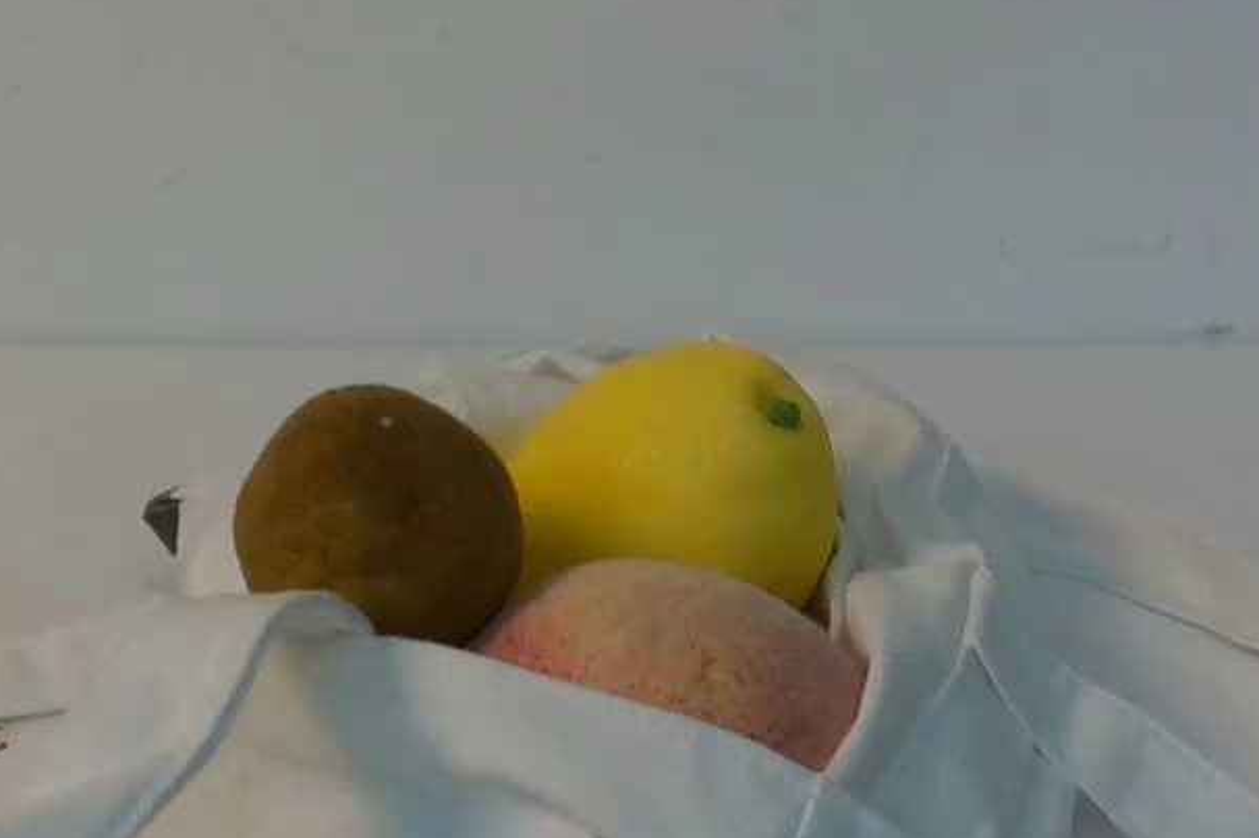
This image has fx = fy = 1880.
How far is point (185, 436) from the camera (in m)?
0.55
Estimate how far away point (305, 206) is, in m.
0.58
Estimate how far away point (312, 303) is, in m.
0.60
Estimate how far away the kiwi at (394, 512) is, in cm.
33.8
